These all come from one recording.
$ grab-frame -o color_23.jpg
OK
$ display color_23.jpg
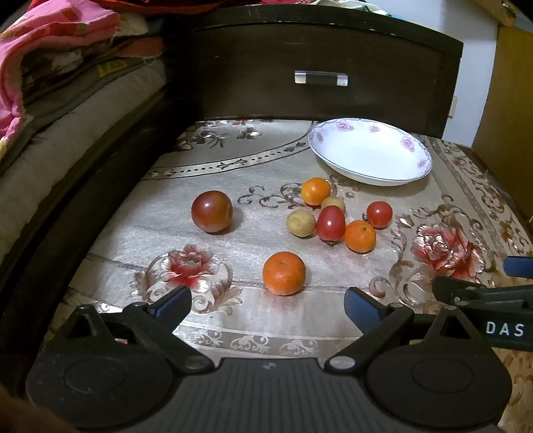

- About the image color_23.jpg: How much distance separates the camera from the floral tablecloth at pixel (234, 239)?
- Depth: 0.241m.
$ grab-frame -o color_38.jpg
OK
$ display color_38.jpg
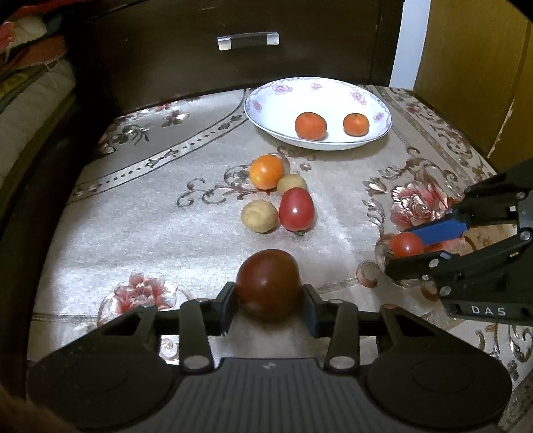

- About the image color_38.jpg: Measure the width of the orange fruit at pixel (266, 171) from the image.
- 0.033m, roughly.
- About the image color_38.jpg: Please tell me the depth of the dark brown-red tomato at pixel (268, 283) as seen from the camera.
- About 0.128m.
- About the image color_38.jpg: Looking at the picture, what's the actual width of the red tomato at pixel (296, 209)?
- Something like 0.028m.
